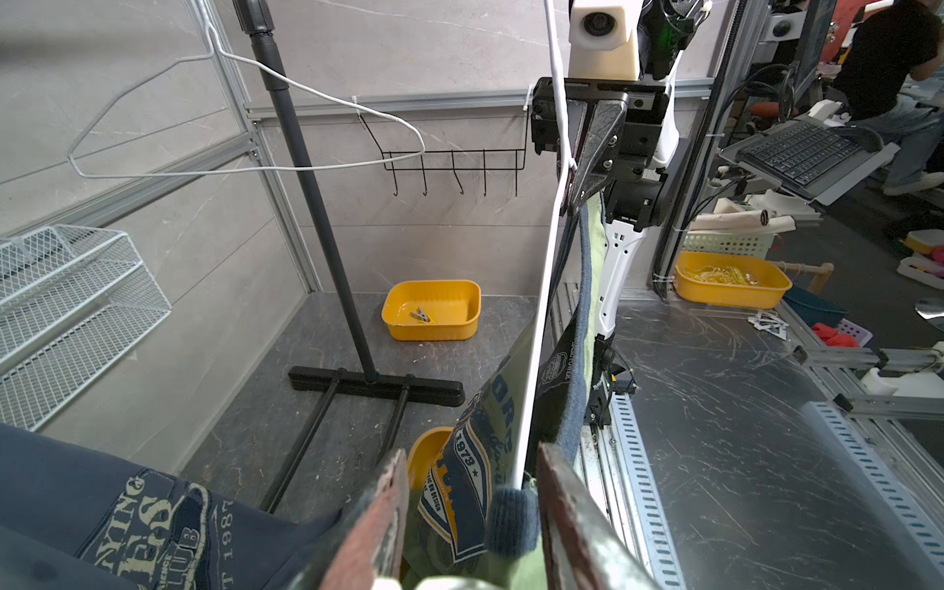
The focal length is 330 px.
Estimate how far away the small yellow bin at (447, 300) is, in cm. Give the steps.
Actual span ≈ 25.6 cm
Edge pixels: (382, 310), (480, 310)
Span in the image = 480 - 382 = 98 px
Depth = focal length × actual span / span in the image = 330 × 25.6 / 98 = 86.2 cm
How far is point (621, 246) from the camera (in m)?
0.504
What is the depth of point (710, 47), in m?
0.630
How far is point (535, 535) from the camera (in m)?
0.096
